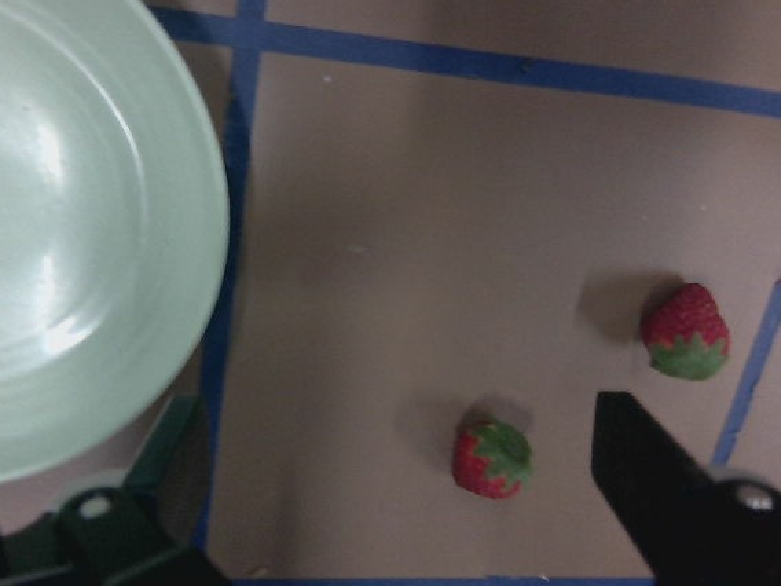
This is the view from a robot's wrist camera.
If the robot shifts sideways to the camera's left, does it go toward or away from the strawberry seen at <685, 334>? away from
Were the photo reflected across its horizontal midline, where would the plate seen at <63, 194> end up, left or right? left
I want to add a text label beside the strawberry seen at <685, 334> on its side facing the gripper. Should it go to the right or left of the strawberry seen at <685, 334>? left
